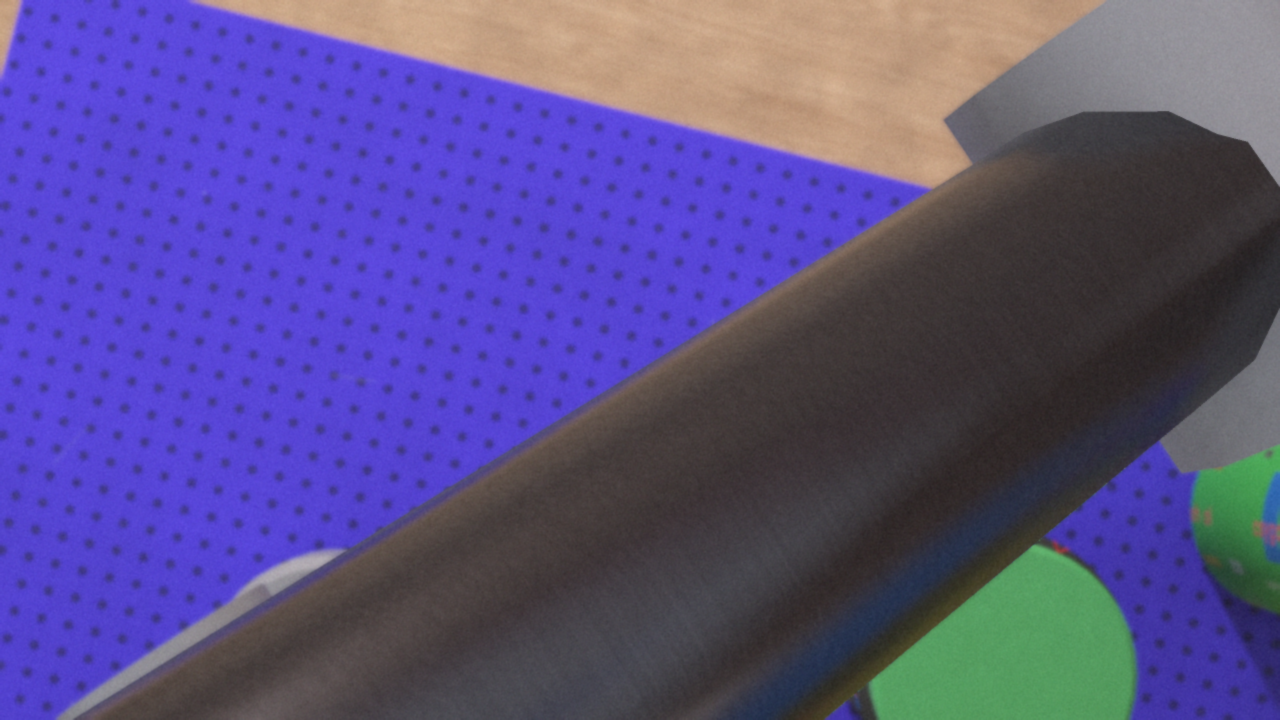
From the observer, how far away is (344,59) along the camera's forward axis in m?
0.655

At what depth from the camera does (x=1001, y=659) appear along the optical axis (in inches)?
21.30

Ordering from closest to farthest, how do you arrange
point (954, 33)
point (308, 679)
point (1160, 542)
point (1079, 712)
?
point (308, 679) < point (1079, 712) < point (1160, 542) < point (954, 33)

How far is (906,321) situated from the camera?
0.223 m

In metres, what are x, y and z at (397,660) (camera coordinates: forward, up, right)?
(0.179, -0.031, -0.025)

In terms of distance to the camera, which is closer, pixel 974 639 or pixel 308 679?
pixel 308 679

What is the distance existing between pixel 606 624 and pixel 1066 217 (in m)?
0.096

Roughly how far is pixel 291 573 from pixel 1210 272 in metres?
0.430

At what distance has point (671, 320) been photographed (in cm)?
65.2

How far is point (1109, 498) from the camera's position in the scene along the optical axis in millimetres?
650

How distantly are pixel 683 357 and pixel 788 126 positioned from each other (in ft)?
4.605

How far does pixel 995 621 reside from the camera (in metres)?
0.541

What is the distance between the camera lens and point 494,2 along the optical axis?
1607 mm

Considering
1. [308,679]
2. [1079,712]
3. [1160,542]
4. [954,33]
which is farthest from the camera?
[954,33]

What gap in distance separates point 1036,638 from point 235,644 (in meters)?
0.398

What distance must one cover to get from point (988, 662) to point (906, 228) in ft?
1.074

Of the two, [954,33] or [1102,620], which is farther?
[954,33]

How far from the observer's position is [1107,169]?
250 millimetres

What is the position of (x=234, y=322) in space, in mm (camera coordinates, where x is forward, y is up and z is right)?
(653, 14, -151)

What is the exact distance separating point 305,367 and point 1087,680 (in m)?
0.301

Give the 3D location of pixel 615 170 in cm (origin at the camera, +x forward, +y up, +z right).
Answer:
(65.3, 7.1, -0.9)

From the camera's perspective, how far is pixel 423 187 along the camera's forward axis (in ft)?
2.144

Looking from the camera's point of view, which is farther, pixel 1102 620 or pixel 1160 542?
pixel 1160 542
